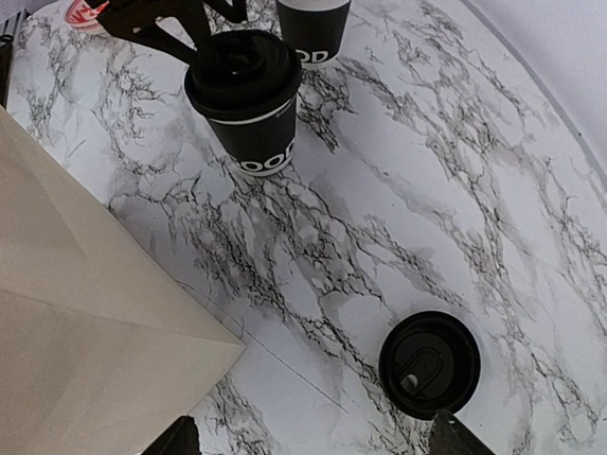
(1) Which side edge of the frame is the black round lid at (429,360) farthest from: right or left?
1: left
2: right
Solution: 1
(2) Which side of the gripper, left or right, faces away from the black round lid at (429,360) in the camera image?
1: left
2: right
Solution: 1
